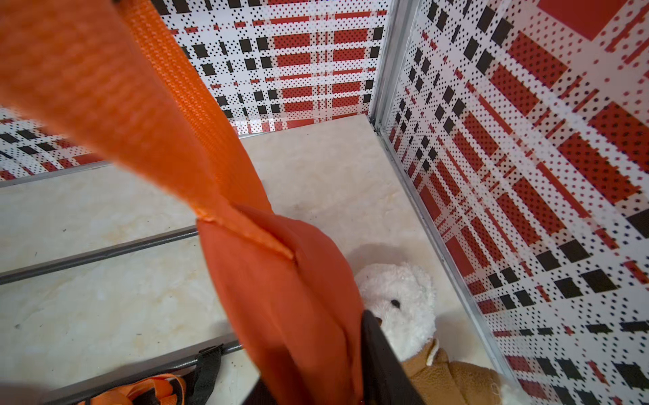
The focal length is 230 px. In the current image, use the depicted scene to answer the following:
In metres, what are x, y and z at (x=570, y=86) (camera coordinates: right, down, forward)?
(0.235, -0.101, 0.218)

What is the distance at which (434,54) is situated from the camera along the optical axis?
381mm

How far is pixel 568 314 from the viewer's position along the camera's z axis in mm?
263

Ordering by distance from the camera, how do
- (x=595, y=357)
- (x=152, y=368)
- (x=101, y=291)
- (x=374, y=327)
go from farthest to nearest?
(x=101, y=291) > (x=152, y=368) > (x=595, y=357) > (x=374, y=327)

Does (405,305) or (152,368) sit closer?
(405,305)

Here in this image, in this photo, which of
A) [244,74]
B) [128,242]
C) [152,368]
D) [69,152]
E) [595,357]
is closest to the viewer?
[595,357]

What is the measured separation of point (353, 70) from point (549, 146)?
0.38 meters

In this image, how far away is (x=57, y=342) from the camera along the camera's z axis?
332 millimetres

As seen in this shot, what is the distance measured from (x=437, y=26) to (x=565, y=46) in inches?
7.69

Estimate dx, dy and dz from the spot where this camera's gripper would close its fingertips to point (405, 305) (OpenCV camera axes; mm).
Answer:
(94, 69, 178)

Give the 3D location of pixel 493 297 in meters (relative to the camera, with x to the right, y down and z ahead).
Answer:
(0.269, 0.148, 0.366)

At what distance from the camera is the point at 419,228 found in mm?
429

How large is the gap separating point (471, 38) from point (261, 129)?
443mm

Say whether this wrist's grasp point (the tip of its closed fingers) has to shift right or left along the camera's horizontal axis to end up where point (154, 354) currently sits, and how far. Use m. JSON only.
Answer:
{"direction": "left", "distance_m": 0.250}

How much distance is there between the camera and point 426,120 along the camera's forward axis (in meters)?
0.44

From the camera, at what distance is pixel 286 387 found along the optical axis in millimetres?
64

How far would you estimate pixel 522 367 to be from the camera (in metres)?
0.34

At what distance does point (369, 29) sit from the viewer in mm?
442

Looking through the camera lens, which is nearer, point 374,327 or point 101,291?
point 374,327

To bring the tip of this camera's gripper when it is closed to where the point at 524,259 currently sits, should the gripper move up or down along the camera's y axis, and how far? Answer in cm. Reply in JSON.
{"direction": "down", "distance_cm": 2.4}

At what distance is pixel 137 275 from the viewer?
380 millimetres

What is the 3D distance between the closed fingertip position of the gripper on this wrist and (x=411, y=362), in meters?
0.22

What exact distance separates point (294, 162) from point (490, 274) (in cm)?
40.6

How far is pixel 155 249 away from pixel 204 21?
14.65 inches

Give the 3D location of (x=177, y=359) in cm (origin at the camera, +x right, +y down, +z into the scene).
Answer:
(-20.5, 20.6, 31.2)

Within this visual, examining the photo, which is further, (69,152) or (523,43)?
(69,152)

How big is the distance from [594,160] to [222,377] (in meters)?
0.49
